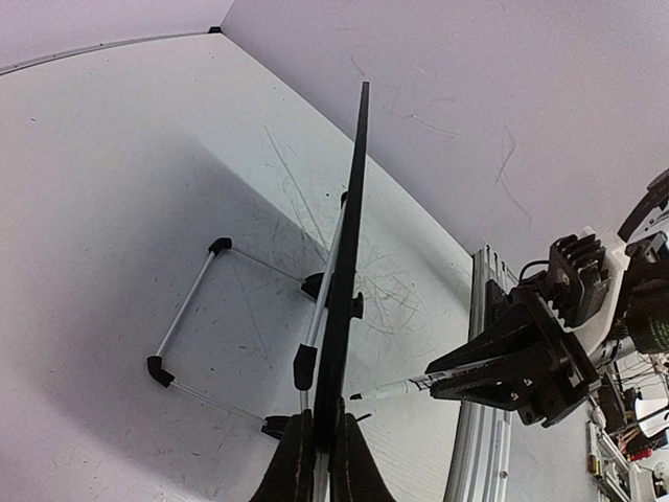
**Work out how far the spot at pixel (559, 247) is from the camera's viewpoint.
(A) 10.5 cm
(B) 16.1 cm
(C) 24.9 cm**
B

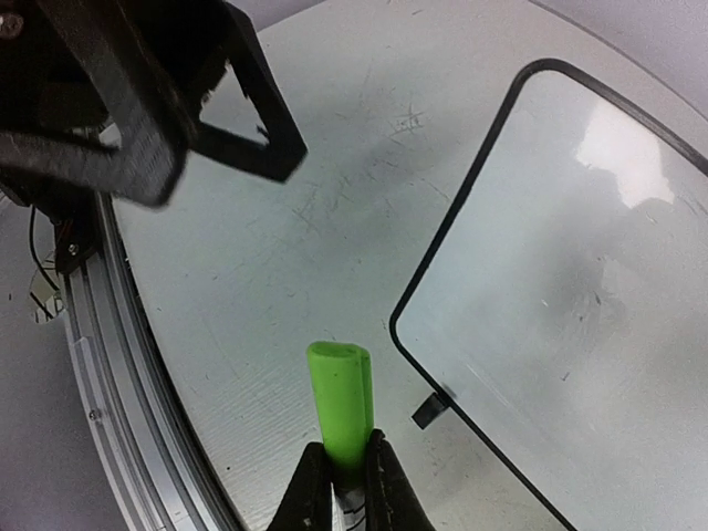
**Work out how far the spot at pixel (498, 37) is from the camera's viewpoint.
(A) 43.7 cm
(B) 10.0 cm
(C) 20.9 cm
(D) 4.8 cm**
A

